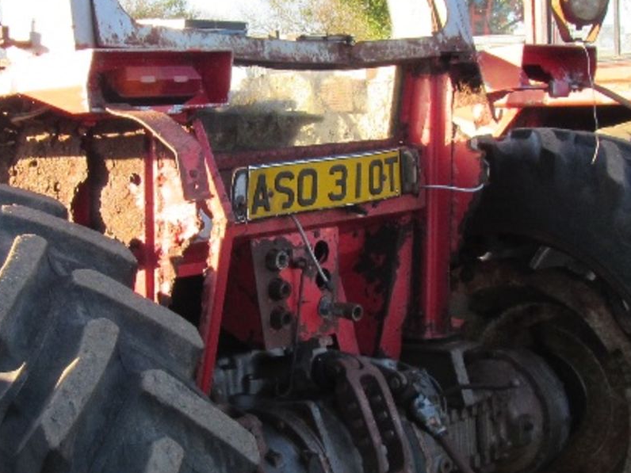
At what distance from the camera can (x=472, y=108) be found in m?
3.01

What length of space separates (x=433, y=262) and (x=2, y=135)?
1.18m

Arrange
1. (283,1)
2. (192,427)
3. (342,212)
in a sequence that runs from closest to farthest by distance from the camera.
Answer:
(192,427) < (342,212) < (283,1)

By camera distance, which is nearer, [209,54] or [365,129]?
[209,54]

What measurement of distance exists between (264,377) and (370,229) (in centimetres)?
55

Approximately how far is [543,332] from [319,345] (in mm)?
887

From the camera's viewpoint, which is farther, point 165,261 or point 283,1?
point 283,1

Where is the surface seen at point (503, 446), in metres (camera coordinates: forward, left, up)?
(3.14, -0.50, -0.56)

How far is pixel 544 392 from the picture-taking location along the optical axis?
3.20m

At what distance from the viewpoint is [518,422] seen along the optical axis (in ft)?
10.3

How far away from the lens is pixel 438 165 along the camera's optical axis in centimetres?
306

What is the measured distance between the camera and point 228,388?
2682 millimetres

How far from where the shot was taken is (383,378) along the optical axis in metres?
2.68

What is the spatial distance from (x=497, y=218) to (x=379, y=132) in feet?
1.50

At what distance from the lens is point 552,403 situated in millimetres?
3206

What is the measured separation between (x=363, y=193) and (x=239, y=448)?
1.09 m

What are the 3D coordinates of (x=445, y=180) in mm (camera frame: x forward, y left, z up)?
(3071, -342, 150)

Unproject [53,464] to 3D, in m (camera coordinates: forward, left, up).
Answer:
(1.77, 0.40, -0.35)

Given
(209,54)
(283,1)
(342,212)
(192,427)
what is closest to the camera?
(192,427)

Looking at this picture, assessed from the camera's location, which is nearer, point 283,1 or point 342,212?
point 342,212

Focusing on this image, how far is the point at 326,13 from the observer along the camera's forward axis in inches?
355

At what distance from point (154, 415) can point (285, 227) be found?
909 mm

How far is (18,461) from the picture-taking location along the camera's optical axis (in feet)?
5.82
